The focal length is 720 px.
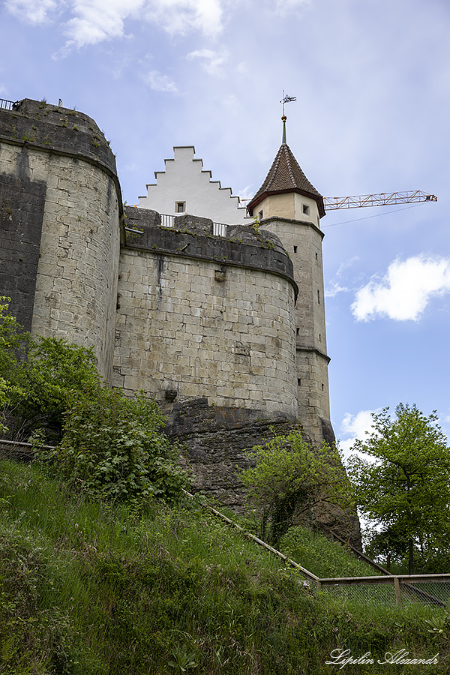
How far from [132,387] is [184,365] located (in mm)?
1774

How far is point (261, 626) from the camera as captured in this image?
29.6ft

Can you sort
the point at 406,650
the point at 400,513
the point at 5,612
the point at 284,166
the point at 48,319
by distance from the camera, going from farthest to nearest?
the point at 284,166
the point at 400,513
the point at 48,319
the point at 406,650
the point at 5,612

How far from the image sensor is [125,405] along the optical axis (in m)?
14.0

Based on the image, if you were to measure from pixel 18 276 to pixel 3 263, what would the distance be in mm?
478

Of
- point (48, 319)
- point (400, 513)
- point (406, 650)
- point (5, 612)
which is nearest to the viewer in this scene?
point (5, 612)

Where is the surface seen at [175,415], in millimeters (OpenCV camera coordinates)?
(-1344, 2124, 19750)

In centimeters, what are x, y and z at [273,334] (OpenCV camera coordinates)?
(155, -11, 2306)

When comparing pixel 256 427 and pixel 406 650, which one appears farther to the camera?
pixel 256 427

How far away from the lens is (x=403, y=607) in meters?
9.80

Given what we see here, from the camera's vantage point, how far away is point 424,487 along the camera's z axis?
1991 cm

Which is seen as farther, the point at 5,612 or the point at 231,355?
the point at 231,355

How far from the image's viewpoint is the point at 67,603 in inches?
320

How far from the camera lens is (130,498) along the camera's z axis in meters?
12.0

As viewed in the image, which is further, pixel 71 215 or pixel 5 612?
pixel 71 215

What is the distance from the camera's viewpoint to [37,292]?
55.9 feet

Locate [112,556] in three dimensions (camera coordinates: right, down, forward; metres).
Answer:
(-1.44, 2.80, 9.26)

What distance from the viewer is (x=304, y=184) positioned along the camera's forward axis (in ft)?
103

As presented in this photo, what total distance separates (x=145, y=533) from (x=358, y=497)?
10.8 m

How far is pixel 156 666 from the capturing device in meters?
7.94

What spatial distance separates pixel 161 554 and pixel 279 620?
5.68 ft

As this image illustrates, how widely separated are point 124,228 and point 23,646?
1614cm

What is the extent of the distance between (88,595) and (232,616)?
1.81m
